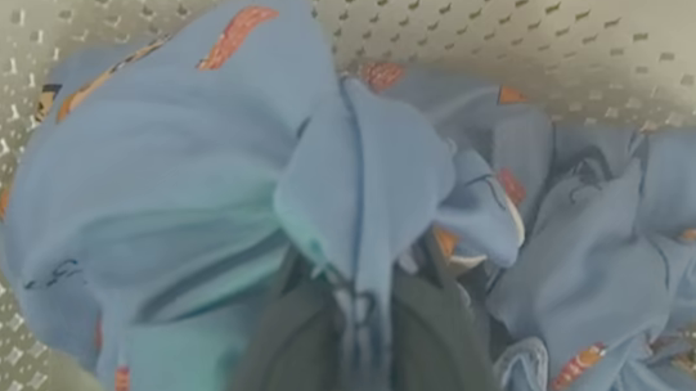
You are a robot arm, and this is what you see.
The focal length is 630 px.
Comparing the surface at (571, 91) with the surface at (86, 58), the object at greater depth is the surface at (571, 91).
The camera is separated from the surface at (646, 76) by 22.8 cm.
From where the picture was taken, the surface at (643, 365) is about 21.7 cm away.
